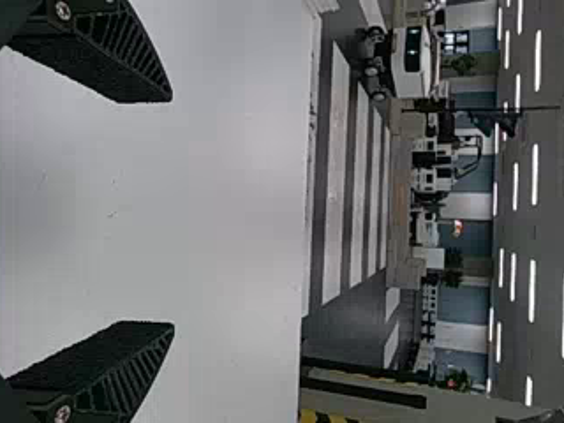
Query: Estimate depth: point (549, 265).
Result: ~6.166 m
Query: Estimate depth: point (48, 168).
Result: ~0.241 m
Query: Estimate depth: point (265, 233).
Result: ~0.500 m
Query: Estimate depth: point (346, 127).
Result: ~3.681 m
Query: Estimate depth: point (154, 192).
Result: ~0.322 m
